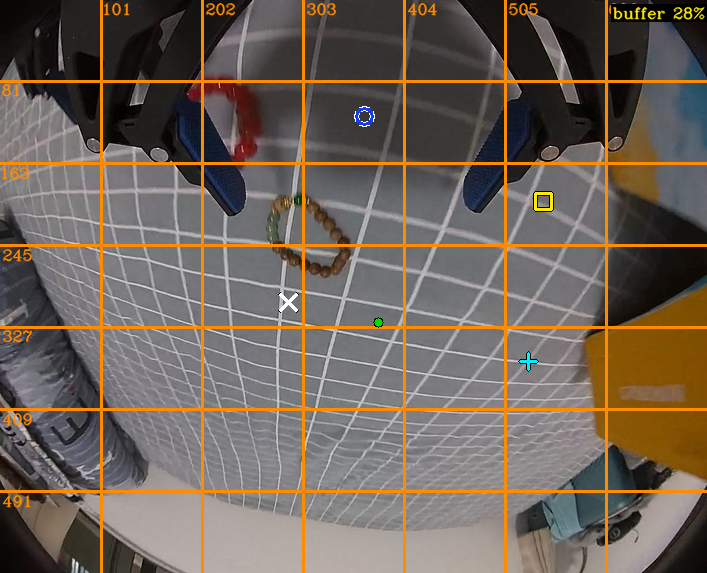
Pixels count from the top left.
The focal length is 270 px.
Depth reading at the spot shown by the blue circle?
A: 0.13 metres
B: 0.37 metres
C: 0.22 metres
A
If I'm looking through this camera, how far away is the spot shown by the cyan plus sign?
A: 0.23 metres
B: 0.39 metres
A
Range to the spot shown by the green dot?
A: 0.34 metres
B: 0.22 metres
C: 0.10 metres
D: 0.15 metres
B
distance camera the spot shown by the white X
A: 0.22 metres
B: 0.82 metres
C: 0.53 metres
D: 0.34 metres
A
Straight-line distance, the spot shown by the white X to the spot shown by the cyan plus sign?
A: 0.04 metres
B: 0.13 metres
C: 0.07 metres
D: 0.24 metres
D
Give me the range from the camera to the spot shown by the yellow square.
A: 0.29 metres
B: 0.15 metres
B
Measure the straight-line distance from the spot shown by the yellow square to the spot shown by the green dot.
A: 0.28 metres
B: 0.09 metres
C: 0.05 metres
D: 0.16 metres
D
